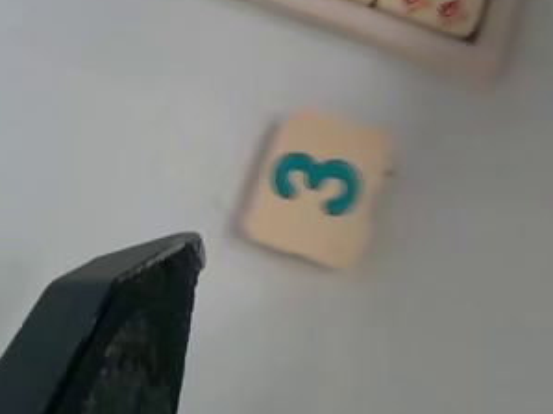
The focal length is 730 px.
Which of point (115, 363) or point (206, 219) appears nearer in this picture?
point (115, 363)

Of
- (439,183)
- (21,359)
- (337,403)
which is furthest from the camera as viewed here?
(439,183)

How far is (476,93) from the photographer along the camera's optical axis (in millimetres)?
189

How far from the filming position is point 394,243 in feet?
0.568

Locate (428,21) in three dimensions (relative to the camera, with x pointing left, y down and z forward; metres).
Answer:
(-0.041, -0.051, 0.193)

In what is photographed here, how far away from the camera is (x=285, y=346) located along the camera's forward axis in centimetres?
16.3

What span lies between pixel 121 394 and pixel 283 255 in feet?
0.319

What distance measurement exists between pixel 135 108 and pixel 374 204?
63 millimetres

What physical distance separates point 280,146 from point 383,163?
2.6 cm

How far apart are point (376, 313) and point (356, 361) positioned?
0.039ft

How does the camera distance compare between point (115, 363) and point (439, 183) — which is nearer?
point (115, 363)

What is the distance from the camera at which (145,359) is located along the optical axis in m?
0.083

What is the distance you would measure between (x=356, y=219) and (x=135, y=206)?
0.051m

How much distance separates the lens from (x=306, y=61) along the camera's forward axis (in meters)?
0.190

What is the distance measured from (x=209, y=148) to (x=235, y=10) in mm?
41

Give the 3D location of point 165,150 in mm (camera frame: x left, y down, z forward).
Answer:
(26, -14, 179)

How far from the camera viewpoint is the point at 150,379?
0.084 metres

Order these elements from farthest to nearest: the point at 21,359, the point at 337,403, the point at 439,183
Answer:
the point at 439,183 → the point at 337,403 → the point at 21,359

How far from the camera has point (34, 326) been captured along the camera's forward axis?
7.3 cm

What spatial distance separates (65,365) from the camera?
6.7 cm

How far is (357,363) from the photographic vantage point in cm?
16.2

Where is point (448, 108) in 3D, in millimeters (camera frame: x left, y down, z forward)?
(-45, -26, 187)
